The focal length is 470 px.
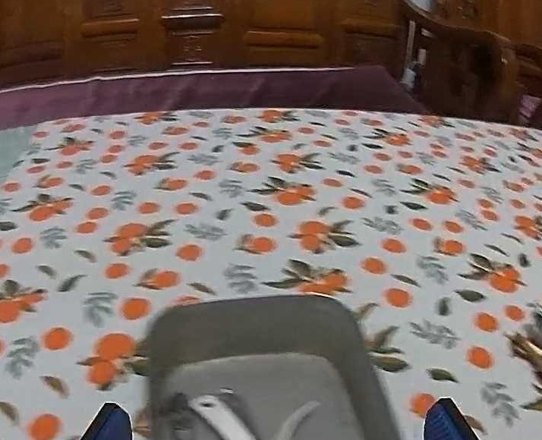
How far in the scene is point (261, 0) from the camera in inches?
46.50

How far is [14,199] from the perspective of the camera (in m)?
0.450

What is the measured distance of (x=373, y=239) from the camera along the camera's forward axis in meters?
0.422

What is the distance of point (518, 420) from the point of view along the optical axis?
262 millimetres

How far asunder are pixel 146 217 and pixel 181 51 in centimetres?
90.3

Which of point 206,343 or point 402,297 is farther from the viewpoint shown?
point 402,297

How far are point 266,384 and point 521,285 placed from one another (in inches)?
10.14

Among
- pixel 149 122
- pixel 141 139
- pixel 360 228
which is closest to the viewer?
pixel 360 228

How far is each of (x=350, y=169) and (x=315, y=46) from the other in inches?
32.57

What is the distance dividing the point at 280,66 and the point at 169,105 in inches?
15.61

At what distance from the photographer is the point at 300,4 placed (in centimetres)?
119.6

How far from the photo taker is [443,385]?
0.289m

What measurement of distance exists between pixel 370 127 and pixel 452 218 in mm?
225

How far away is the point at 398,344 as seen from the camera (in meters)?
0.317

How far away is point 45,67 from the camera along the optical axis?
115.3cm

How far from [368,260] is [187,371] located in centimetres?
18.7

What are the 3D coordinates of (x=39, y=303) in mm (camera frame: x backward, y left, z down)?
(-329, 182, 60)

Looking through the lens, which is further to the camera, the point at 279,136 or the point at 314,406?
the point at 279,136

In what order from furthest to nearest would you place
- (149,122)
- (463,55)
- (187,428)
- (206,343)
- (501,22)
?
(501,22)
(463,55)
(149,122)
(206,343)
(187,428)

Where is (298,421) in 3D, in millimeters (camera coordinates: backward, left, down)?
(-261, -17, 120)

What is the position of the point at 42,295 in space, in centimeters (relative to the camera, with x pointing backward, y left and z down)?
(-33.6, 18.2, 5.5)

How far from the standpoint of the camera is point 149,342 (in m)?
0.242

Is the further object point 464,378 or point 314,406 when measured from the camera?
point 464,378
